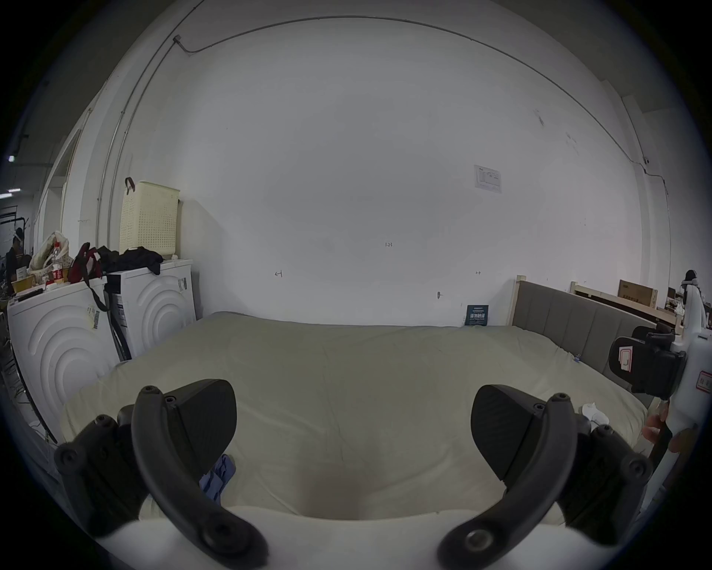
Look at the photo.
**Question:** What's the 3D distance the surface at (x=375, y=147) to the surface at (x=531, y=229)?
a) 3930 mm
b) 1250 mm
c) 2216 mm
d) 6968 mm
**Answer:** b)

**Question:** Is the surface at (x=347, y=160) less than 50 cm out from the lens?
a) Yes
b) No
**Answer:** b)

